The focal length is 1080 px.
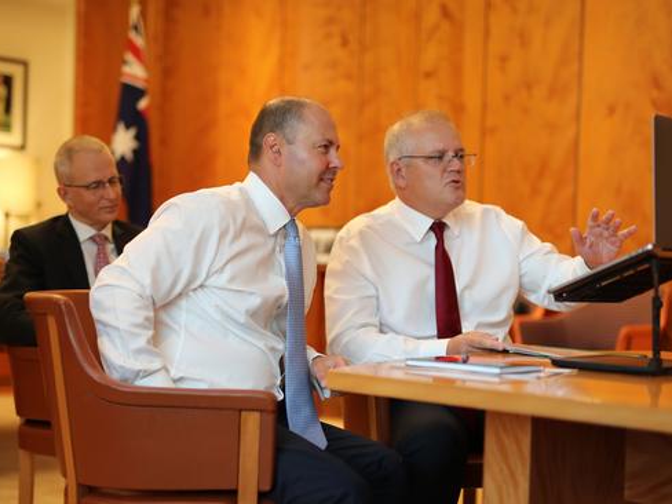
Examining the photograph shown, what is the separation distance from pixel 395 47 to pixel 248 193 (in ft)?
15.4

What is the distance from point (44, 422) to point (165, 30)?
19.4 feet

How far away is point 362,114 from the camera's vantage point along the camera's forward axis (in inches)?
289

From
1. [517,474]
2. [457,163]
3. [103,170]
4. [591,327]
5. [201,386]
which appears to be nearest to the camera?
[517,474]

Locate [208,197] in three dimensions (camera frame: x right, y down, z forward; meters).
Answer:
(-0.30, -0.13, 2.54)

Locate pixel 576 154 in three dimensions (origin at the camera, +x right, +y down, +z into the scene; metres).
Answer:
(1.35, -0.55, 6.07)

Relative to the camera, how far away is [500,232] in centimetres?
342

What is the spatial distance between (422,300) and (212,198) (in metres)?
0.91

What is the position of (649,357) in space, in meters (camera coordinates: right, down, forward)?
(0.74, 0.25, 2.54)

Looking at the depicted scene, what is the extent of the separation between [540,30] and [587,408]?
4840 mm

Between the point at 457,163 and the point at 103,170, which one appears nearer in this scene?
the point at 457,163

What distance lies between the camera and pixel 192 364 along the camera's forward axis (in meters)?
2.46

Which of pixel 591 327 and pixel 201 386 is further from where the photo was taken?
pixel 591 327

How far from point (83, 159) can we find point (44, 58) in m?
6.28

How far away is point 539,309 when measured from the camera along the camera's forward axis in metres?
6.28

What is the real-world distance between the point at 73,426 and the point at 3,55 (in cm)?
793

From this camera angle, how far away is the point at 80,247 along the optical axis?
3.77 m

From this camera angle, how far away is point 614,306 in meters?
5.64

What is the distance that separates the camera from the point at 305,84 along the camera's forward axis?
7.70m

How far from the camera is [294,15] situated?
784cm

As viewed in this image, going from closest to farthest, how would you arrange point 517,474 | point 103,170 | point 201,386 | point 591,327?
point 517,474, point 201,386, point 103,170, point 591,327

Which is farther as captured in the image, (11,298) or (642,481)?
(11,298)

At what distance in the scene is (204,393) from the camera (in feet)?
7.10
